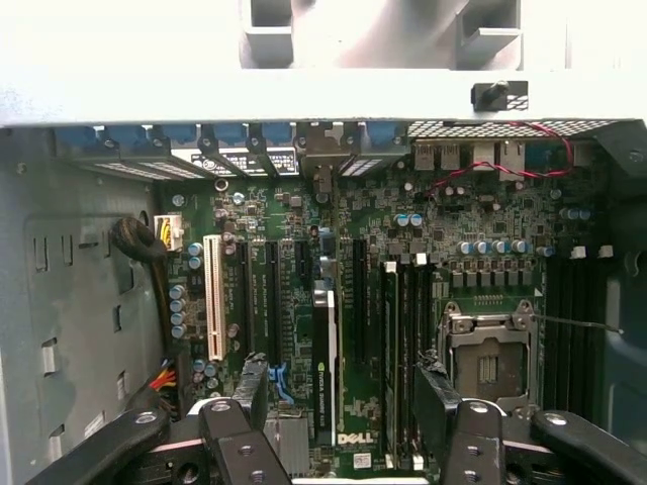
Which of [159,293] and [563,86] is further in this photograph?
[159,293]

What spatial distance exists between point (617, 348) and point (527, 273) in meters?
0.089

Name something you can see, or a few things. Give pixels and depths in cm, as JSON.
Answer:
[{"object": "CPU socket", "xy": [488, 355], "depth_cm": 29.3}, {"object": "gpu", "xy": [324, 355], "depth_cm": 21.5}]

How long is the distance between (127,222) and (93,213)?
0.072 ft

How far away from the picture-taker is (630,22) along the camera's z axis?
0.299 m

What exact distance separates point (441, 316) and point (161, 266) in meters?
0.202

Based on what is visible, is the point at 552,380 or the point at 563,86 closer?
the point at 563,86

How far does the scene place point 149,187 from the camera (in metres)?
0.267

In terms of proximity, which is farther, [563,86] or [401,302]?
[401,302]

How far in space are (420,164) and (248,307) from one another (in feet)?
0.506

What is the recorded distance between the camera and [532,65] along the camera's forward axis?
0.981 ft

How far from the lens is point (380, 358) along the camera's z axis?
29.1cm

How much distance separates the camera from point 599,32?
0.299 m

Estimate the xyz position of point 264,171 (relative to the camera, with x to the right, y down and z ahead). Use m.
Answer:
(-0.039, -0.050, 0.264)

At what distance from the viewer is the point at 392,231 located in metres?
0.284

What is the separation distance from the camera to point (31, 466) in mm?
151

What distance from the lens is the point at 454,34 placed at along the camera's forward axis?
292mm

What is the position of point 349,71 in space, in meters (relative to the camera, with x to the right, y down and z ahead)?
(0.009, -0.057, 0.129)
